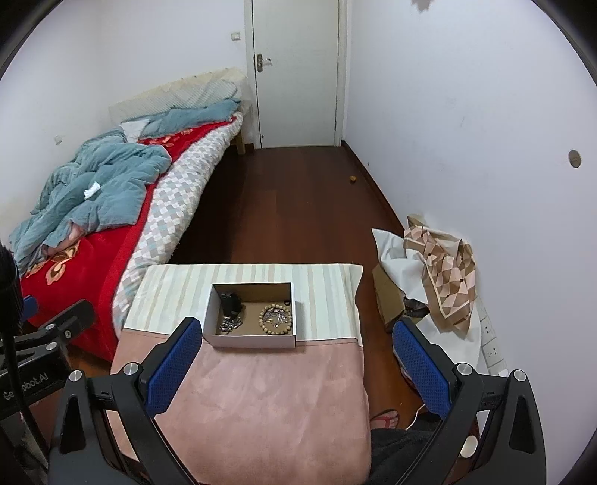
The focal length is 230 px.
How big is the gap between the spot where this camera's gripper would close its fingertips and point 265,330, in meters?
0.360

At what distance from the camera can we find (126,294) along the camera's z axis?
0.490 meters

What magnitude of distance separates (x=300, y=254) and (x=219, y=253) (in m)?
0.450

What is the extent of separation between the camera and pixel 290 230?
1357 millimetres

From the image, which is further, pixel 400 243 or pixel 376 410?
pixel 400 243

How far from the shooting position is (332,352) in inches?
17.01

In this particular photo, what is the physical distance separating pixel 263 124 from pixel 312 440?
2417 millimetres

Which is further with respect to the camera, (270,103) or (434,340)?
(270,103)

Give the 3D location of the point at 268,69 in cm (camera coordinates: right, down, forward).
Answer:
(-26.2, -170.3, 160.7)

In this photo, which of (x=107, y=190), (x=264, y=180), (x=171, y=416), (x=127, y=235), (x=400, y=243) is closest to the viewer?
(x=171, y=416)

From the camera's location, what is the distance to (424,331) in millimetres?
704

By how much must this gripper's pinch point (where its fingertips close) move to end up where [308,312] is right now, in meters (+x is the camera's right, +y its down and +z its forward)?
(0.025, 0.092, 0.370)

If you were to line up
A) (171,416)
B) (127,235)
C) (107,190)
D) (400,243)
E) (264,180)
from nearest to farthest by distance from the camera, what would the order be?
(171,416) → (127,235) → (107,190) → (400,243) → (264,180)

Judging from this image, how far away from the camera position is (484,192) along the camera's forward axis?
1.870 ft

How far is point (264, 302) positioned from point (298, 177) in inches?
57.63

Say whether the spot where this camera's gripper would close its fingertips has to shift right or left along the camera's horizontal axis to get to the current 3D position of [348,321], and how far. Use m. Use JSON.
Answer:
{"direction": "right", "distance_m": 0.112}

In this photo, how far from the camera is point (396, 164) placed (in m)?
1.218

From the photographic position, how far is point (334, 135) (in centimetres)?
219.1

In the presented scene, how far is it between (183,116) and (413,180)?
1.857m

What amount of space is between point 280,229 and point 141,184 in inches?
32.38

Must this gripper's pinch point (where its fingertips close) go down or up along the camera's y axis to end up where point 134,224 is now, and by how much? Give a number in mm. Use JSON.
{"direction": "up", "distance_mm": 138}

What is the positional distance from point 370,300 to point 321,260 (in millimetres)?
329

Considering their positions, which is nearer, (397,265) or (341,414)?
(341,414)

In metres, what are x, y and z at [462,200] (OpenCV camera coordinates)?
(0.635, -0.205, 0.699)

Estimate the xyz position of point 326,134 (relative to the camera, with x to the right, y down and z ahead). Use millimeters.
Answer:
(313, -1260, 2178)

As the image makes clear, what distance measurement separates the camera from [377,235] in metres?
1.045

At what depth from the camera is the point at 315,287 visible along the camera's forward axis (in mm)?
544
